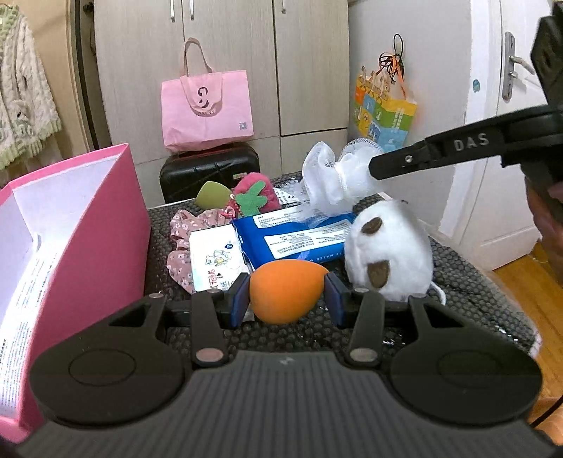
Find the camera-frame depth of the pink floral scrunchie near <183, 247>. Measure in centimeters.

23.7 cm

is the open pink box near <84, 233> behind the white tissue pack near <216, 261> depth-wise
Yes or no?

no

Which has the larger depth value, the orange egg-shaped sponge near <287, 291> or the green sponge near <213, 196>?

the green sponge

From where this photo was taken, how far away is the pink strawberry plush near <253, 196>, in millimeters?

277 mm

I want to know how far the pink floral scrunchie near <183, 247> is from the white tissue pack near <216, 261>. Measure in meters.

0.047 m

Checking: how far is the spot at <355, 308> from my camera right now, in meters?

0.101 m

